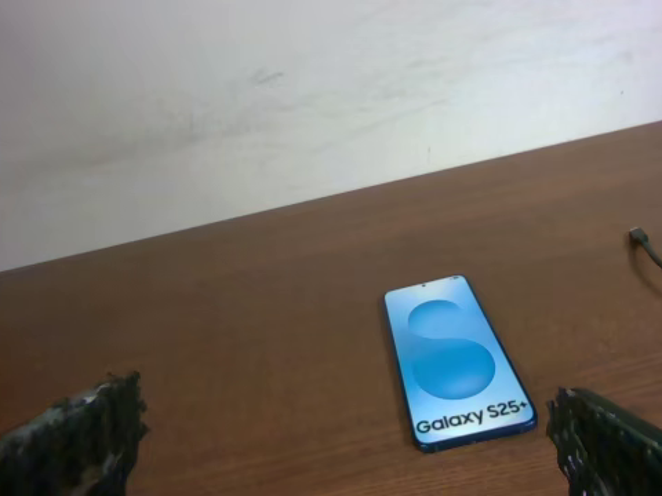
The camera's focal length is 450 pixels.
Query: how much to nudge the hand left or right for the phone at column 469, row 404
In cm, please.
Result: right 7.1
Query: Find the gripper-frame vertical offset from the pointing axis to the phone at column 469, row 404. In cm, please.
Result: down 13.8
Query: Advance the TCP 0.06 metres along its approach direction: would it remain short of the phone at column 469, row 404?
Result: yes
